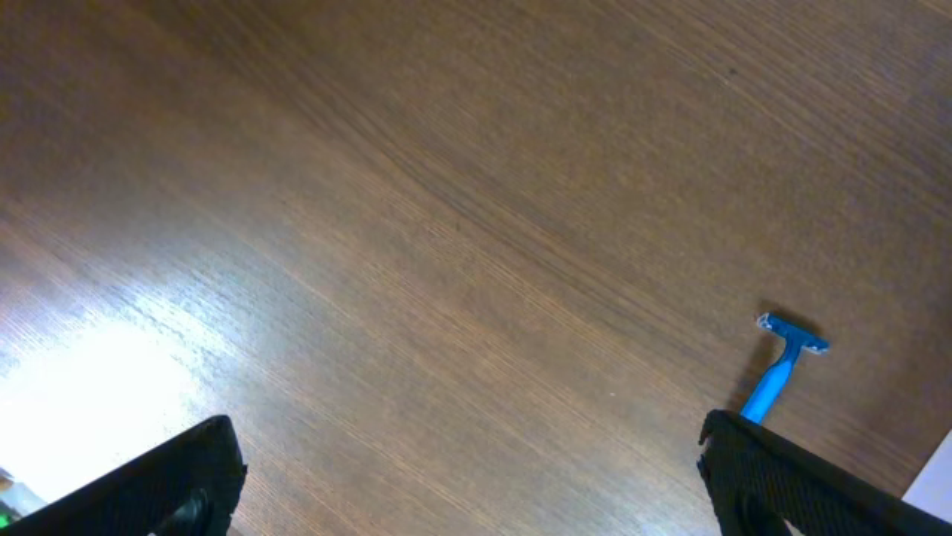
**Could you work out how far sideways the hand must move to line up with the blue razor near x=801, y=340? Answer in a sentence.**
Centering the tool tip on the blue razor near x=801, y=340 calls for a sideways translation of 0.208 meters to the right.

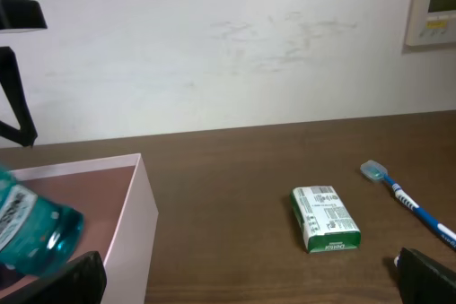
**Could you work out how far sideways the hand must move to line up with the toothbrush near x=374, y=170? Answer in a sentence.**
Centering the tool tip on the toothbrush near x=374, y=170 calls for a sideways translation of 0.188 meters to the right.

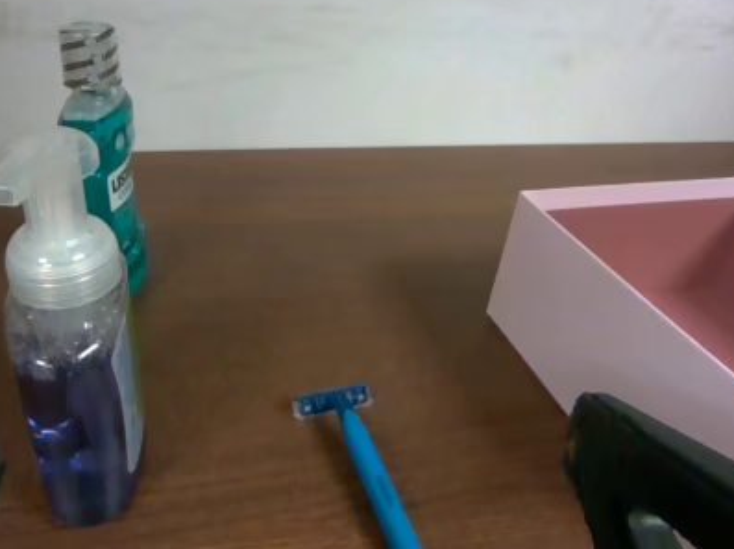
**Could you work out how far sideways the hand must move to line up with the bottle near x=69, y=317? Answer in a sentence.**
Centering the tool tip on the bottle near x=69, y=317 calls for a sideways translation of 0.078 meters to the left.

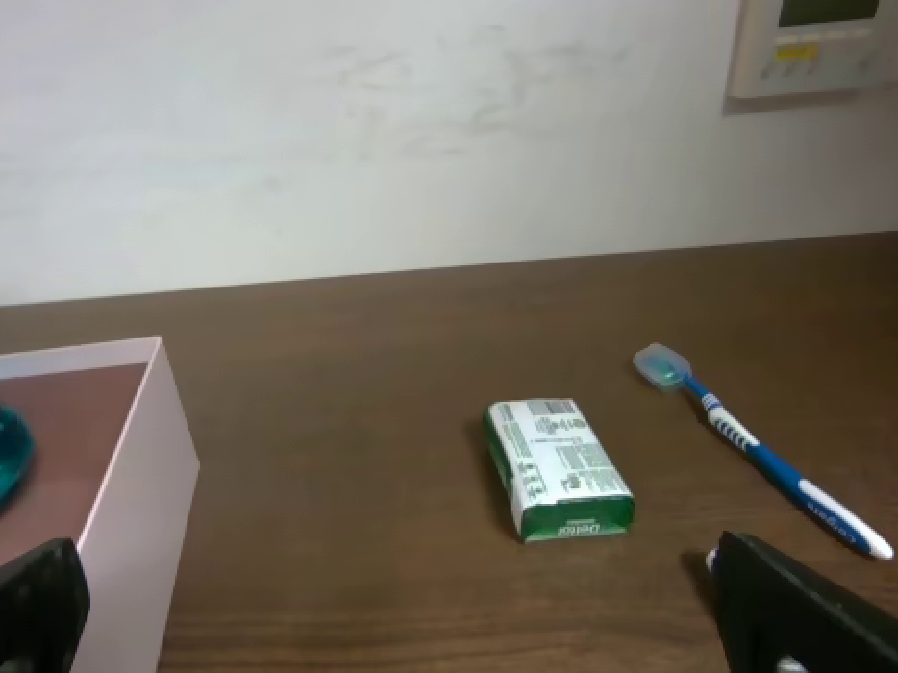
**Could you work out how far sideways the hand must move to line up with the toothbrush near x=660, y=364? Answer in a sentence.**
Centering the tool tip on the toothbrush near x=660, y=364 calls for a sideways translation of 0.187 meters to the right.

